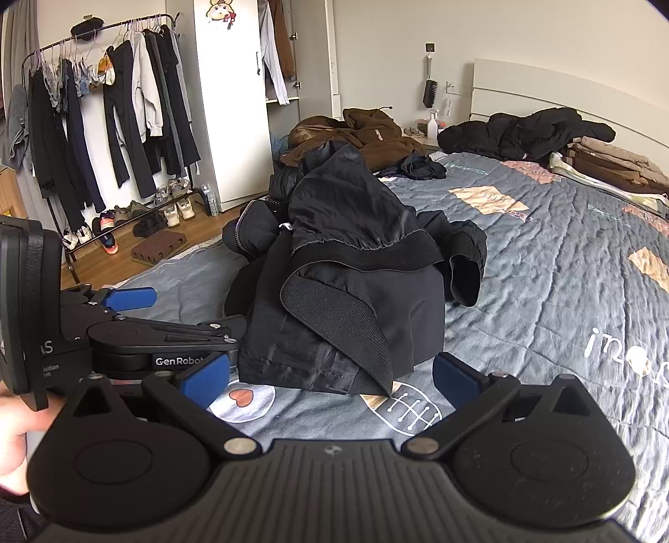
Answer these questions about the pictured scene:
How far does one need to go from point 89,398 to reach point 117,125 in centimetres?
202.3

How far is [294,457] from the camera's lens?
0.176 feet

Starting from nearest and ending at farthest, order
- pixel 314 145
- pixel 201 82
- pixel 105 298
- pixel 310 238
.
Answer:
1. pixel 105 298
2. pixel 310 238
3. pixel 314 145
4. pixel 201 82

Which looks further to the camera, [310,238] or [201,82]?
[201,82]

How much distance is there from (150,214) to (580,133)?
229.0 centimetres

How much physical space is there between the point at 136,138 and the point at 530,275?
1.816m

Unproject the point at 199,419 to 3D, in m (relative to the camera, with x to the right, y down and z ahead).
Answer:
(-0.031, 0.032, 0.064)

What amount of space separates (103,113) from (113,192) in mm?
529

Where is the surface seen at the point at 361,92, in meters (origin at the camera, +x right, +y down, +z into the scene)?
(0.215, -1.373, 1.954)

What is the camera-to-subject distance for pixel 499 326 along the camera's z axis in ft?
1.190

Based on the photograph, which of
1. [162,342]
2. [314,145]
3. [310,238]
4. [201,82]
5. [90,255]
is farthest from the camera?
[90,255]

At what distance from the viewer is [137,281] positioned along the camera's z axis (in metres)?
0.485

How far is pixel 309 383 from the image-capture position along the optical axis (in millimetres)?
263

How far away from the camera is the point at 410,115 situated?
180.3 centimetres

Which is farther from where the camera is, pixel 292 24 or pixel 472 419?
pixel 292 24

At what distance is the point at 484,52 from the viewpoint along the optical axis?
124.5cm

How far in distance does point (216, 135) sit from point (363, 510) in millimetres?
1864

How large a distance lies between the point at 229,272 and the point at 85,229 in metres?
1.568

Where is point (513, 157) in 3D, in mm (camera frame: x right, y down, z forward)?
(748, -517, 1056)

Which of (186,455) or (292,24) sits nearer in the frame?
(186,455)

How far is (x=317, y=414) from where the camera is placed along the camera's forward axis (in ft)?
0.949

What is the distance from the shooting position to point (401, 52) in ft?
5.212

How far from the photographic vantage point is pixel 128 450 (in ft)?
0.153
